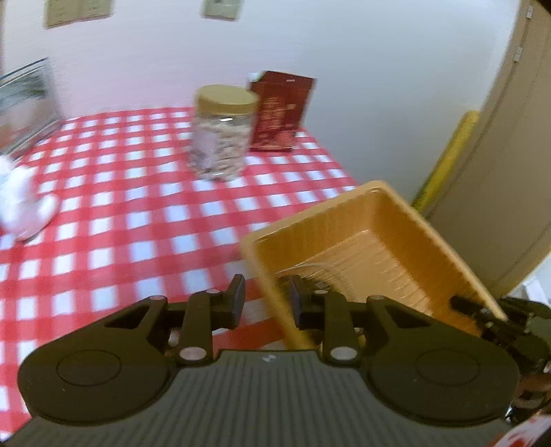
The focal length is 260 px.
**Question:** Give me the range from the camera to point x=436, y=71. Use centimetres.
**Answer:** 79.0

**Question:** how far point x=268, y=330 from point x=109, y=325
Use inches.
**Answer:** 8.5

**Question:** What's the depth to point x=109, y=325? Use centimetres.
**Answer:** 6.9

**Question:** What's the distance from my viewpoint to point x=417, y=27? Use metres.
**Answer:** 0.608

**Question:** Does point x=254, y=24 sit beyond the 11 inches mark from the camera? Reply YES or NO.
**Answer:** YES

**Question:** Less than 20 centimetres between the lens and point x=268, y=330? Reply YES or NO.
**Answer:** NO

